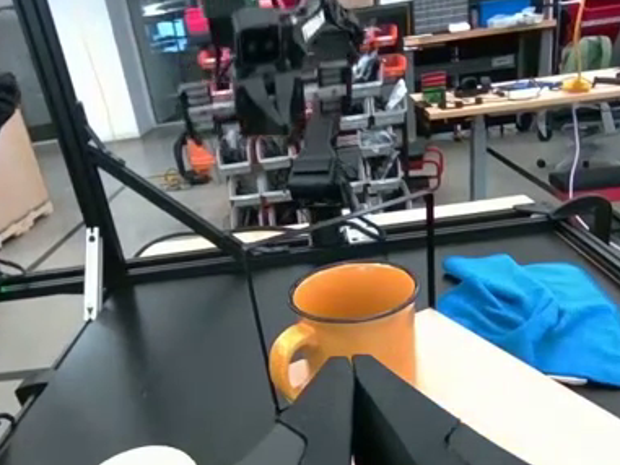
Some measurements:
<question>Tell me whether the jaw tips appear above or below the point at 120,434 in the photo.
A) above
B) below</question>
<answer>A</answer>
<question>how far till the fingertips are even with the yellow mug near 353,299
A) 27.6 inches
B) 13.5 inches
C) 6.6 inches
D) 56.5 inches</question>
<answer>B</answer>
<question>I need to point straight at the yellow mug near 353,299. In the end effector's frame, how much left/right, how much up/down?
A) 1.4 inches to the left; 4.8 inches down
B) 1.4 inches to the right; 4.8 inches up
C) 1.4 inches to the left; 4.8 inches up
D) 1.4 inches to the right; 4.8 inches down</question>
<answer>D</answer>
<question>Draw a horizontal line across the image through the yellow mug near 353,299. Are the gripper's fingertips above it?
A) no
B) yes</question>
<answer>A</answer>
